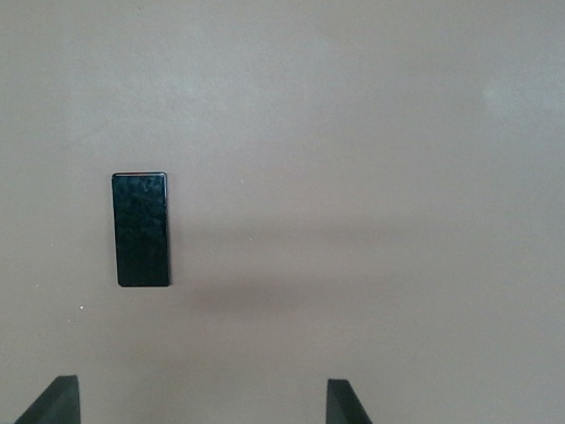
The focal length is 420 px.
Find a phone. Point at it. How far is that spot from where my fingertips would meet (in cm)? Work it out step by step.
Where the fingertips would meet: at (207, 388), depth: about 16.4 cm
Phone: at (144, 230), depth: about 57.7 cm
Forward = object depth - fingertip depth = 57.7 - 16.4 = 41.3 cm
Right of the fingertips: about -11.3 cm
Down from the fingertips: about -6.7 cm
Straight-line distance = sqrt(forward^2 + right^2 + down^2) = sqrt(41.3^2 + (-11.3)^2 + (-6.7)^2) = 43.3 cm
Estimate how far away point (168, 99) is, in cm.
54.6
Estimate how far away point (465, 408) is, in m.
0.640
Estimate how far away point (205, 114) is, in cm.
55.1
